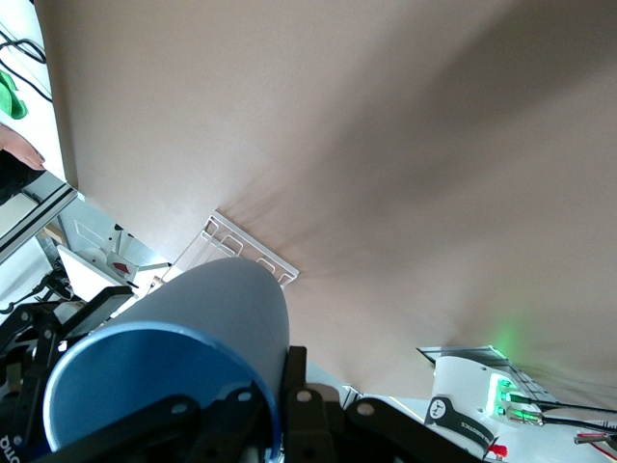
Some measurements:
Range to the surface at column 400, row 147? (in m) That's 0.436 meters.
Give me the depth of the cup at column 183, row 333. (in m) Roughly 0.109 meters from the viewpoint.
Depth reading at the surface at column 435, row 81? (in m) That's 0.357 meters.
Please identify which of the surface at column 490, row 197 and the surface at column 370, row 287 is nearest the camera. The surface at column 490, row 197 is nearer.
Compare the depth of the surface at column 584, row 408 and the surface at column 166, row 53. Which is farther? The surface at column 584, row 408 lies farther out.
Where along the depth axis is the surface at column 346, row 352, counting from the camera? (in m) 1.065 meters, roughly.
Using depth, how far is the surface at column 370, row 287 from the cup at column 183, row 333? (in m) My estimate is 0.631 meters.
